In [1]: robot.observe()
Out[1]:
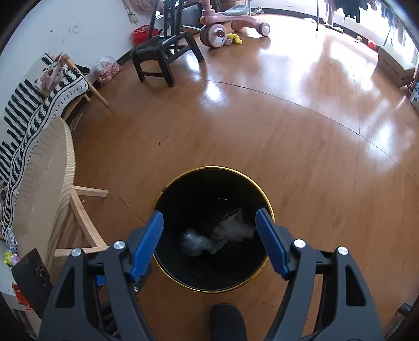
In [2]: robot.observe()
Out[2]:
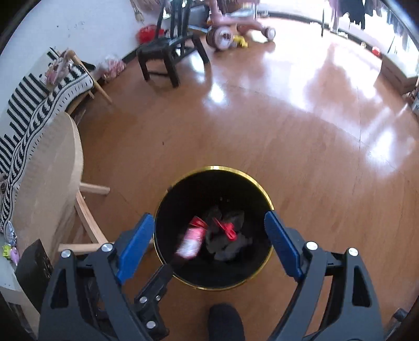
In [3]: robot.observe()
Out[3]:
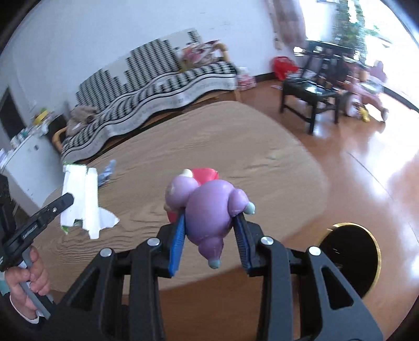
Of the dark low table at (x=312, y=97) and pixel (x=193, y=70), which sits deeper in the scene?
pixel (x=193, y=70)
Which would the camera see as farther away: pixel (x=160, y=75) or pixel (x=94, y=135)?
pixel (x=160, y=75)
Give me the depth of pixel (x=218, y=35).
about 1351 millimetres
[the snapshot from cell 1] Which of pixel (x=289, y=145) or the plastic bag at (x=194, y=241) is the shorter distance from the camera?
the plastic bag at (x=194, y=241)
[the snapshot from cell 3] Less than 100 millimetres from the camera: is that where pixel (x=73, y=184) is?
no
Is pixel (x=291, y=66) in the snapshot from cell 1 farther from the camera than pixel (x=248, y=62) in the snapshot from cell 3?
no
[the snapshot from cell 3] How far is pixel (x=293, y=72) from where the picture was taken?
about 1640 millimetres
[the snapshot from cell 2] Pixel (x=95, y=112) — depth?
about 1135 millimetres
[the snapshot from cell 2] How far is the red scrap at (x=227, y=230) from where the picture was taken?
about 428 millimetres
